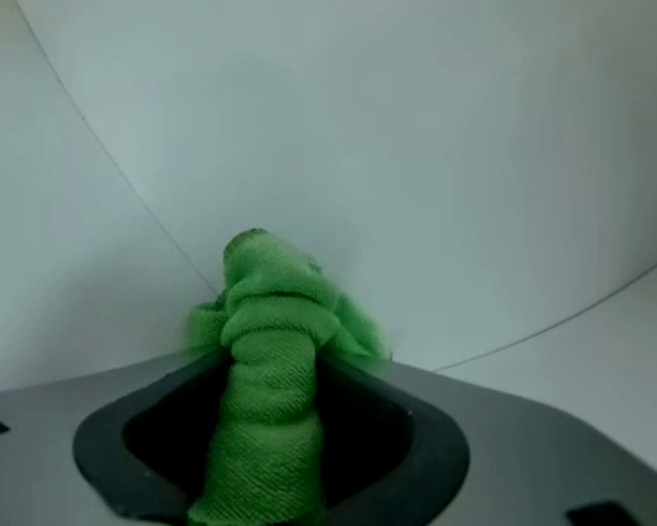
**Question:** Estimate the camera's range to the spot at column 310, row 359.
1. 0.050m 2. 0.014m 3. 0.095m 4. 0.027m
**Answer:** 3

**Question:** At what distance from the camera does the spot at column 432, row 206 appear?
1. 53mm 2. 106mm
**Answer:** 2

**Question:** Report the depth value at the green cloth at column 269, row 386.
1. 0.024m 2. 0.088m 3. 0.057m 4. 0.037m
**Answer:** 2

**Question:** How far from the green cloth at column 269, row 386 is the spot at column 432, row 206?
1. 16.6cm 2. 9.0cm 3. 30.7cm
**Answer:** 2

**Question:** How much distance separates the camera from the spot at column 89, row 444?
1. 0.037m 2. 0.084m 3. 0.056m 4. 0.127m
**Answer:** 1

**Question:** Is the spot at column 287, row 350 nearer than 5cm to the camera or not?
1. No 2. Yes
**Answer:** 1

